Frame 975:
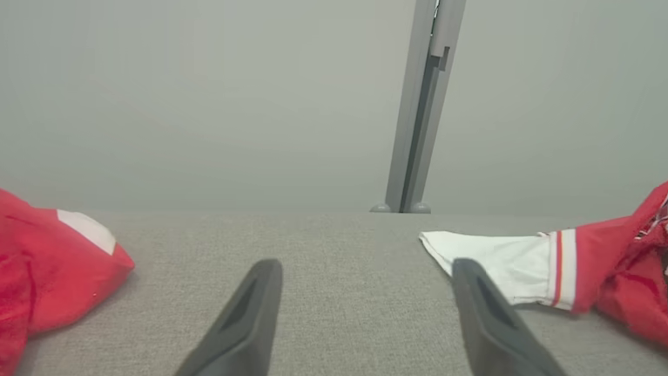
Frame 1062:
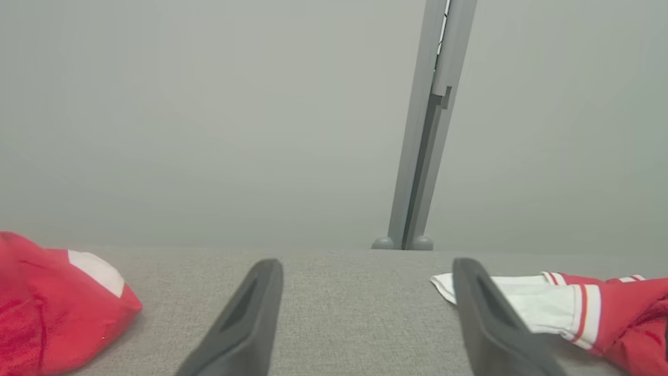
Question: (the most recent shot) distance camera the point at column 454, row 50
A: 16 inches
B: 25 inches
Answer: B

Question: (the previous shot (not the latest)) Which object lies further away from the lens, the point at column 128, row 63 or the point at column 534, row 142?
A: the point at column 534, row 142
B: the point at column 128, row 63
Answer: A

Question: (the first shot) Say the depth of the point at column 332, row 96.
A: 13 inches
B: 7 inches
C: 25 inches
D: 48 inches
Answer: C

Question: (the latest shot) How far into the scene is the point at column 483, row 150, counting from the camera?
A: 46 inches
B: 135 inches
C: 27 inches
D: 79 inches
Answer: C

